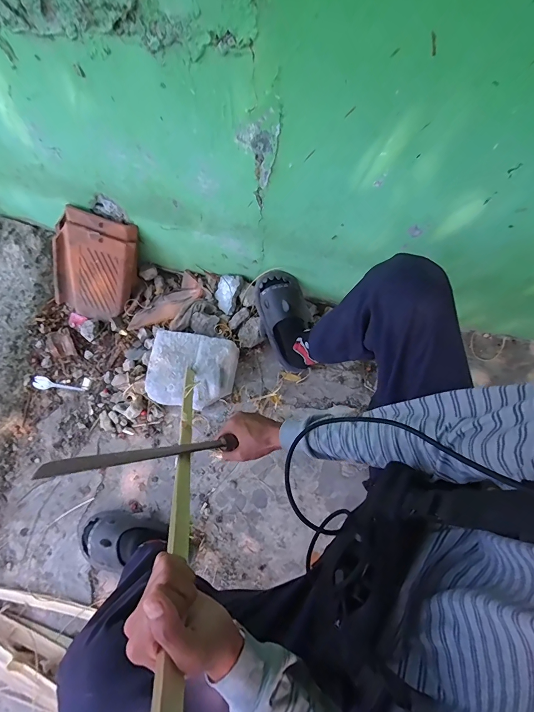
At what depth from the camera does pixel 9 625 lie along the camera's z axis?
829 mm

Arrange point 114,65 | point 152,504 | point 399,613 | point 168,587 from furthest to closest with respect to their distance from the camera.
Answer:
point 152,504 > point 114,65 > point 399,613 > point 168,587

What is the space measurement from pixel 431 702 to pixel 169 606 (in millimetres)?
328

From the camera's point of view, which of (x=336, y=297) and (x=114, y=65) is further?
(x=336, y=297)

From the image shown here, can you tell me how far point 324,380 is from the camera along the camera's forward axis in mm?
999

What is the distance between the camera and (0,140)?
74.1cm

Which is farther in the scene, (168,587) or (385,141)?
(385,141)

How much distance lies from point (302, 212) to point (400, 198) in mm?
189

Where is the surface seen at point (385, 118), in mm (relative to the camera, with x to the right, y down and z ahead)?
(169, -337, 486)

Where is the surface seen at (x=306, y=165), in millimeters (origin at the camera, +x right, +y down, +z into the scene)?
(68, -329, 591)

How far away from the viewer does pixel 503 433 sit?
35.2 cm

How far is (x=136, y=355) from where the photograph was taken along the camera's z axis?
3.364 ft

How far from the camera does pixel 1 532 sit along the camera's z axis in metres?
0.924

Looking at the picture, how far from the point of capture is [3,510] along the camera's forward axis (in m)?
0.936

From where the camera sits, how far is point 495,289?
2.562 feet

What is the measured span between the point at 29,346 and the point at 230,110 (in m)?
0.899

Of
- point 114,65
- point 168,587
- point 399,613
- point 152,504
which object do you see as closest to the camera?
point 168,587

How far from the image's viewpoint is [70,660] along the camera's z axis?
15.74 inches

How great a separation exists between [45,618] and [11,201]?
1113 mm

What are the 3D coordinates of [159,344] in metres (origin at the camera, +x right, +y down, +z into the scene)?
(-0.300, -0.033, 0.954)

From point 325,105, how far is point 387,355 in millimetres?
376

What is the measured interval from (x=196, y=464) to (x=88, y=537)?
12.24 inches

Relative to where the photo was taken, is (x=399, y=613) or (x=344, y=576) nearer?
(x=344, y=576)
